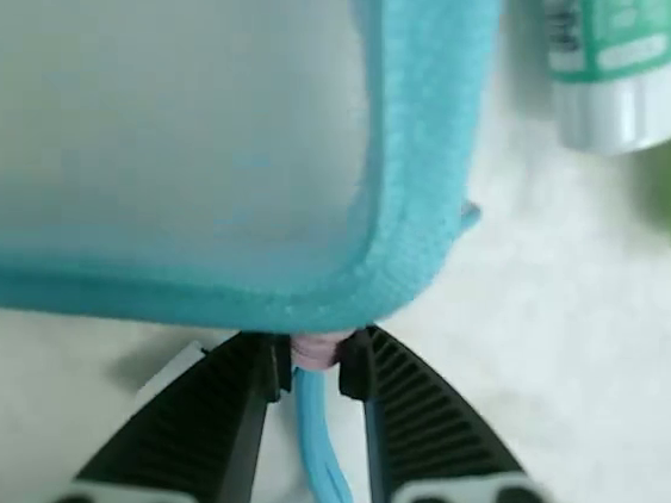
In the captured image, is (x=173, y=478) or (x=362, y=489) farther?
(x=362, y=489)

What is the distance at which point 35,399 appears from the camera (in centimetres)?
14.9

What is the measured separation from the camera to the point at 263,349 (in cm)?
12.0

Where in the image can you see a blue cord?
(322, 477)

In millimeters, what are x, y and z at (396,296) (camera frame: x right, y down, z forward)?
(14, 10, 121)

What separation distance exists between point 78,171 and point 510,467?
0.117m

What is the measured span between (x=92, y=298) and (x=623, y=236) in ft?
0.429

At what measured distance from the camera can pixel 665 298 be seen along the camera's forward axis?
5.22 inches

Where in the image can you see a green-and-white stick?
[615, 59]

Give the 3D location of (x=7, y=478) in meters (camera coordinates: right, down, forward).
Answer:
(-0.098, 0.068, 0.161)

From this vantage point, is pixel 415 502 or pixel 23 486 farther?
pixel 23 486

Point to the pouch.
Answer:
(424, 155)

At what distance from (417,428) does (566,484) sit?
90 millimetres

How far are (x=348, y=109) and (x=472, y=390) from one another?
0.082 meters

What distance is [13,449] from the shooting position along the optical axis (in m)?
0.156

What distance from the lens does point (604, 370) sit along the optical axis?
14.2 centimetres

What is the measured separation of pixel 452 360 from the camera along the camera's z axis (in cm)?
14.3

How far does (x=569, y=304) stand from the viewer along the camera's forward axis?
135 millimetres

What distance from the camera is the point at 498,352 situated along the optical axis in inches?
5.57
